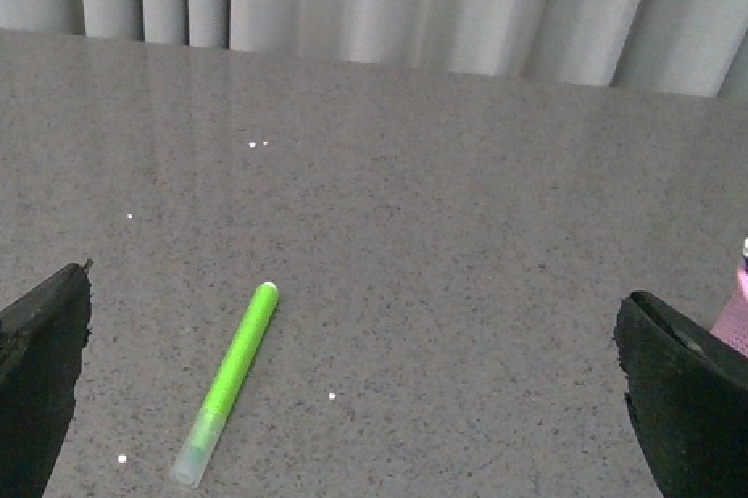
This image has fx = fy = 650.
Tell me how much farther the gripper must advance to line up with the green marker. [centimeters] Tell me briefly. Roughly 14.6 cm.
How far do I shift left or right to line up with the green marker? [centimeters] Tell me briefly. 4.8 cm to the left.
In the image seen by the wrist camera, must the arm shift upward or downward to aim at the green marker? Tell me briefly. Down in the wrist-cam view.
